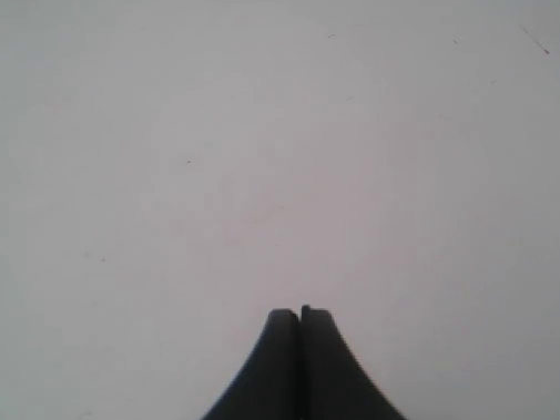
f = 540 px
Query: For this image, determine the depth of the point at (x=85, y=162). (in inches) Format: JSON
Result: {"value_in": 12.6}
Query: What distance separates the point at (x=140, y=79) from the camera in inches? Format: JSON
Result: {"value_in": 14.7}
Query: please estimate depth for the point at (x=150, y=288)
(in inches) Format: JSON
Result: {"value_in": 10.2}
Query: Compute the depth of the point at (x=139, y=320) in camera coordinates. (in inches) Format: JSON
Result: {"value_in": 9.8}
Query: which is nearer, the point at (x=335, y=228) or the point at (x=314, y=96)
Format: JSON
Result: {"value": "point at (x=335, y=228)"}
Query: i need the depth for the point at (x=85, y=167)
(in inches) Format: JSON
Result: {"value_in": 12.5}
